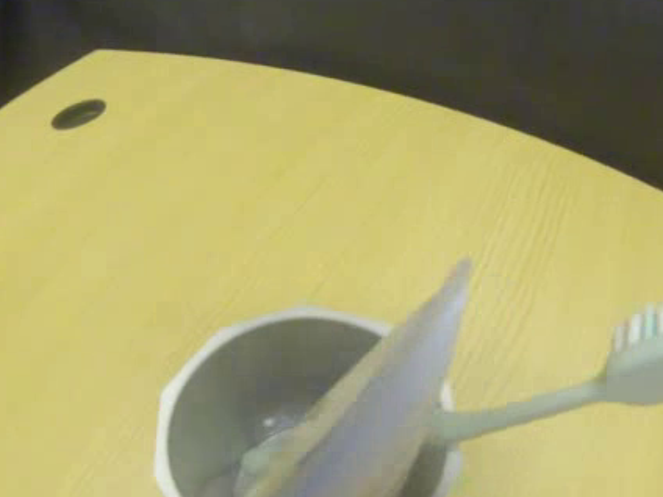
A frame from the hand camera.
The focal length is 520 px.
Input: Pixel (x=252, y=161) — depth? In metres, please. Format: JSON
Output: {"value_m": 0.330}
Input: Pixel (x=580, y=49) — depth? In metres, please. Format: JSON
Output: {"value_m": 0.404}
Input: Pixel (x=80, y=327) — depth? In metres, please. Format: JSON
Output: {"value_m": 0.238}
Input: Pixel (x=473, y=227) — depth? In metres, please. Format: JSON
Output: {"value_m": 0.300}
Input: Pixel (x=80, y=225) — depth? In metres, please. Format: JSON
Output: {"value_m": 0.290}
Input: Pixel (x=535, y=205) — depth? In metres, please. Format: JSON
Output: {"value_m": 0.324}
